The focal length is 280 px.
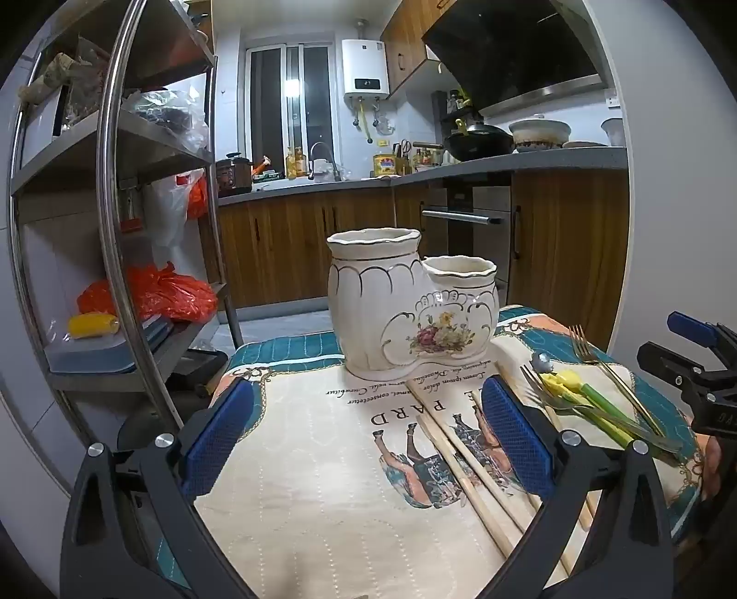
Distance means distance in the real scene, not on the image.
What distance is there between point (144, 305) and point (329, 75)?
2.373 m

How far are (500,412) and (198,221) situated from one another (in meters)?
1.765

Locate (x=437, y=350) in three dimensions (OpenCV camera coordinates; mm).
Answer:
(72, 47, 268)

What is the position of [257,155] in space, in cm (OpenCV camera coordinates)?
(-86.3, -118.0, 194.4)

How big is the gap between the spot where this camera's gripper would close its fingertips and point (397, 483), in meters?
0.085

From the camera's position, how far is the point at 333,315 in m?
0.254

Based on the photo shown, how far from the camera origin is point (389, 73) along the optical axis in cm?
162.9

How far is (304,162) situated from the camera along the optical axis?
1.957 metres

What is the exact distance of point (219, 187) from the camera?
1.458 m

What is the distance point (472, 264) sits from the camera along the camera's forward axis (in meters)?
0.297

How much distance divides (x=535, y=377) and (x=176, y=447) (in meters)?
0.286

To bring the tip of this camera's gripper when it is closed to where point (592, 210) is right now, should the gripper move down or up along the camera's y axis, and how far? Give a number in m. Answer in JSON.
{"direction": "up", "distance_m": 0.223}

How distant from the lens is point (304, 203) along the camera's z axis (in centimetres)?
153.8

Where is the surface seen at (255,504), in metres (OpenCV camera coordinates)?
(-0.068, 0.126, 0.134)

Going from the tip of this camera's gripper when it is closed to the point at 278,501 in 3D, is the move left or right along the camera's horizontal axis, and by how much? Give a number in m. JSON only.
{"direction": "left", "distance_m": 0.053}

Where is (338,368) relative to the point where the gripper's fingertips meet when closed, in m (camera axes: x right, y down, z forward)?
(-0.026, 0.032, 0.153)

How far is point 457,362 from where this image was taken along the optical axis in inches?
10.76

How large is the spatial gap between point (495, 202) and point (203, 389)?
999 mm

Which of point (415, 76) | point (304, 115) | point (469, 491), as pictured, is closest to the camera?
point (469, 491)

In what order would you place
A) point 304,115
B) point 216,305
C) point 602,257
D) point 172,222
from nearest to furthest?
point 602,257, point 216,305, point 172,222, point 304,115

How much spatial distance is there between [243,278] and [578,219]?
65.08 inches

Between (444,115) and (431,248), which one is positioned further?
(444,115)

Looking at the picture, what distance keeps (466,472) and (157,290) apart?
61.0 centimetres

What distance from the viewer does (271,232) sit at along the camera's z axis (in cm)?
155.3

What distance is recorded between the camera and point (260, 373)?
27.4 centimetres

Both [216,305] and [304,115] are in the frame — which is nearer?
[216,305]

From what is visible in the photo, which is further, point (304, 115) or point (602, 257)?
point (304, 115)
